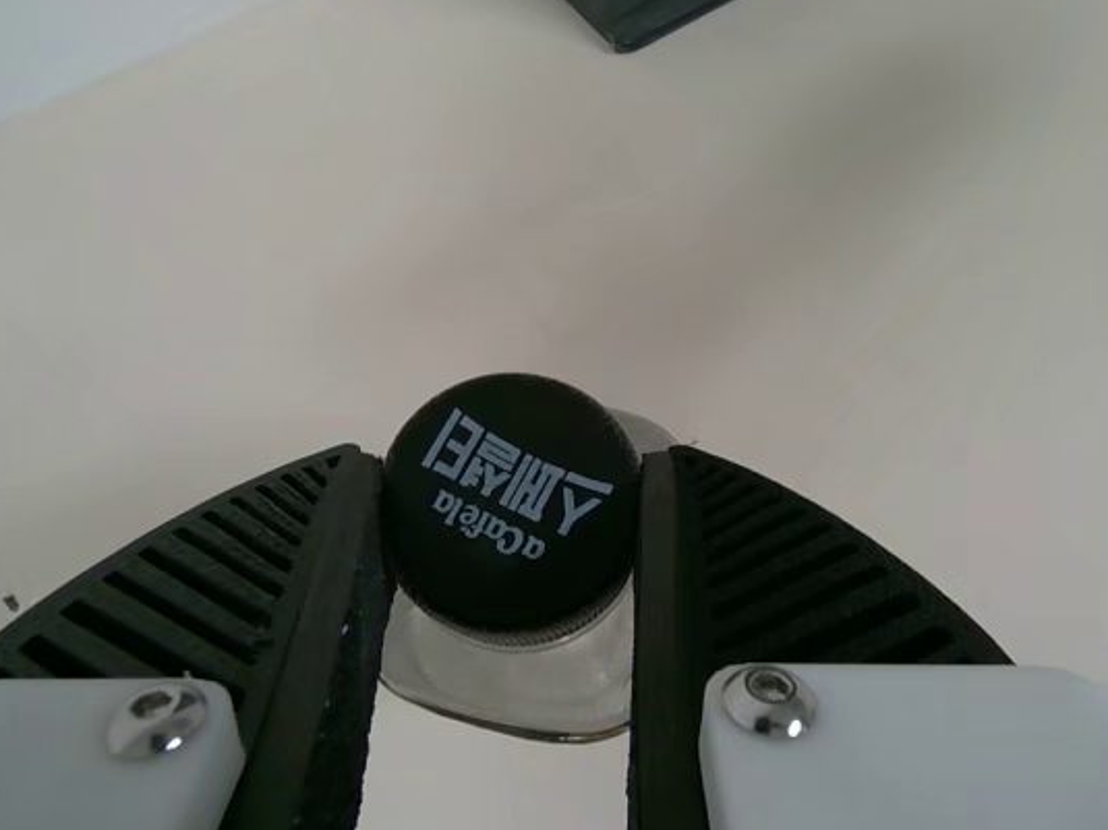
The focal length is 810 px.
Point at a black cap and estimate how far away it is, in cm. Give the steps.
Pixel: (512, 472)
Edge pixels: (511, 375), (511, 642)
Size in pixels = 642 - 375 = 267 px
Real size ≈ 3.9 cm
Depth = focal length · real size / size in pixels = 810 · 3.9 / 267 = 11.8 cm
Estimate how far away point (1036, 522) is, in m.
0.33
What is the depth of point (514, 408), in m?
0.12
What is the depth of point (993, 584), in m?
0.32
